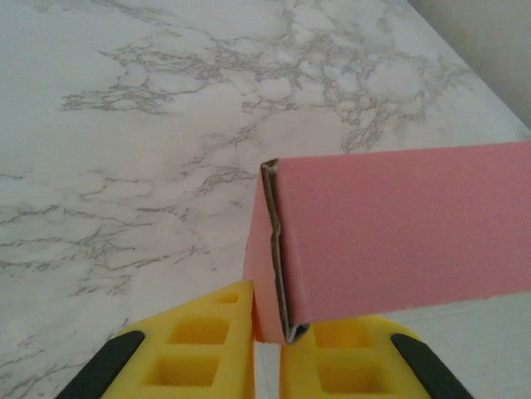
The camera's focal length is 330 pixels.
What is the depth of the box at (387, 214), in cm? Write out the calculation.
True span ≈ 2.8 cm
Endpoints: (383, 153), (394, 310)
Span in pixels = √((394 − 383)² + (310 − 153)²) = 157 px
Distance = focal length × true span / span in pixels = 330 × 2.8 / 157 = 5.9 cm
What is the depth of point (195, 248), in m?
0.18
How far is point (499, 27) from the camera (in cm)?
50.2
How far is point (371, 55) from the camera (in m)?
0.38
